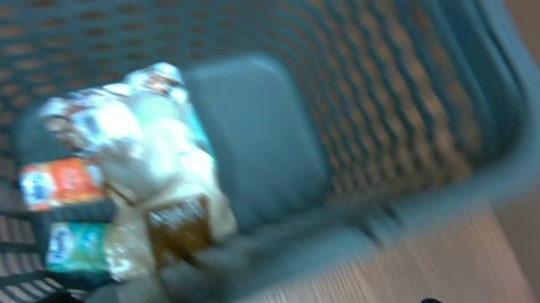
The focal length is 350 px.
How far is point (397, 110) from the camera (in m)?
0.332
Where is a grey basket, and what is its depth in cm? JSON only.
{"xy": [374, 105], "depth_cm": 36.0}
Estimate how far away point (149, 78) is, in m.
0.390
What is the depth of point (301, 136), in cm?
47.0
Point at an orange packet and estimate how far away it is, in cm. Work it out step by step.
Pixel: (61, 182)
Edges: (22, 190), (101, 177)
Size in pixels = sqrt((101 - 22)^2 + (190 - 177)^2) = 80 px
Physical size: about 8.0 cm
Depth = focal length * physical size / size in pixels = 350 * 8.0 / 80 = 35.0 cm
